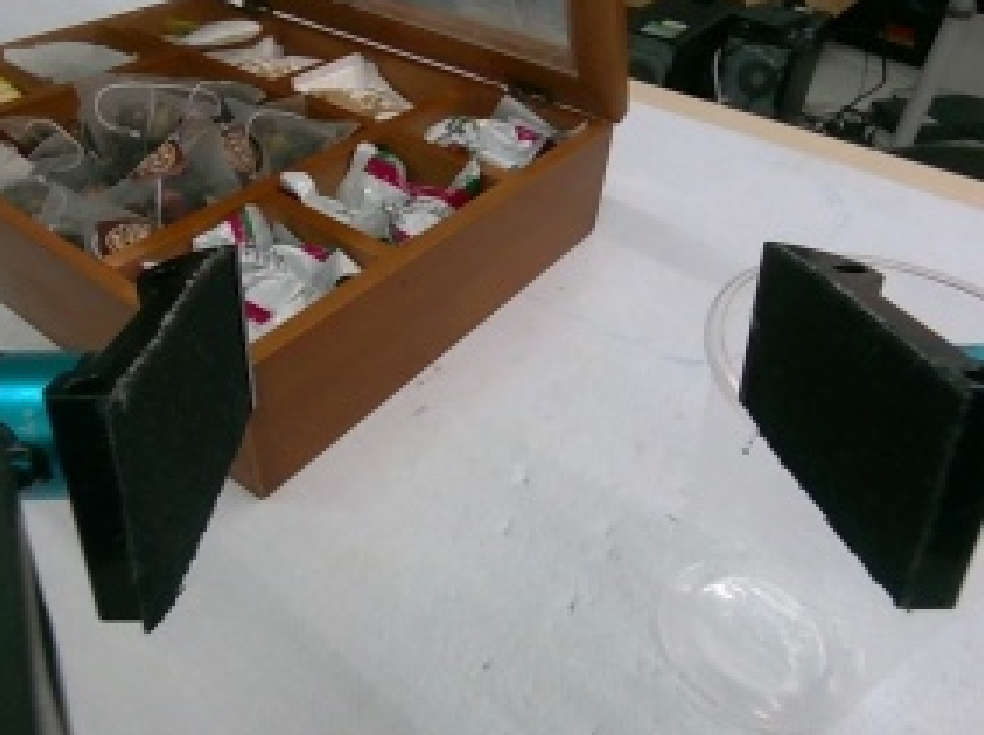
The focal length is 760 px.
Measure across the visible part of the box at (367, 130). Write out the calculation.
Real span: about 24.1 cm
Edge pixels: (16, 308), (623, 2)
Span in pixels = sqrt((623 - 16)^2 + (308 - 2)^2) = 680 px
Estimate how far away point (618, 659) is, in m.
0.19
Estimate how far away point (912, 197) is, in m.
0.37
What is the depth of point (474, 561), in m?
0.21
